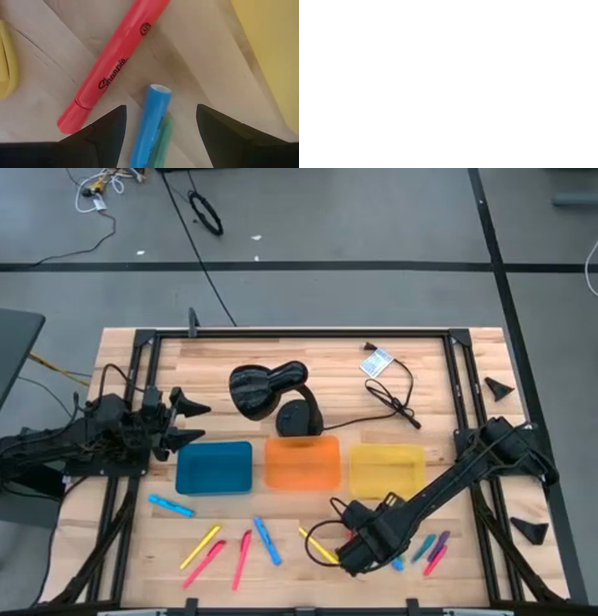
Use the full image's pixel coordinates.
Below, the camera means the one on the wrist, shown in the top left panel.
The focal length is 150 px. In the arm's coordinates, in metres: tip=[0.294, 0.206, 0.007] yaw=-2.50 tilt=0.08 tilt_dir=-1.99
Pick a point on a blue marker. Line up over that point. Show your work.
Blue marker: pixel (150, 123)
Spot straight below the gripper: (162, 108)
Offset right in the picture ≈ -0.009 m
Offset up in the picture ≈ -0.013 m
Picture right, in the arm's axes = (cos(yaw), sin(yaw)) = (cos(-2.50), sin(-2.50)) = (-0.801, -0.598)
Picture up, in the arm's axes = (-sin(yaw), cos(yaw)) = (0.598, -0.801)
Move = offset right × picture right + offset up × picture up = -0.009 × (-0.801, -0.598) + (-0.013) × (0.598, -0.801) = (-0.001, 0.016) m
Goal = tip + move = (0.294, 0.206) + (-0.001, 0.016) = (0.293, 0.222) m
Length of the move = √((-0.001)² + 0.016²) = 0.016 m
Lined up before moving (within 0.02 m)? 0.016 < 0.02, so yes
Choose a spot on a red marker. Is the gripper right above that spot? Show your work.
Red marker: pixel (114, 67)
Spot straight below the gripper: (162, 108)
Offset right in the picture ≈ -0.033 m
Offset up in the picture ≈ 0.031 m
Picture right, in the arm's axes = (cos(yaw), sin(yaw)) = (cos(-2.50), sin(-2.50)) = (-0.801, -0.598)
Picture up, in the arm's axes = (-sin(yaw), cos(yaw)) = (0.598, -0.801)
Move = offset right × picture right + offset up × picture up = -0.033 × (-0.801, -0.598) + 0.031 × (0.598, -0.801) = (0.045, -0.005) m
Goal = tip + move = (0.294, 0.206) + (0.045, -0.005) = (0.339, 0.201) m
Length of the move = √(0.045² + (-0.005)²) = 0.045 m
Lined up (within 0.02 m)? 0.045 ≥ 0.02, so no
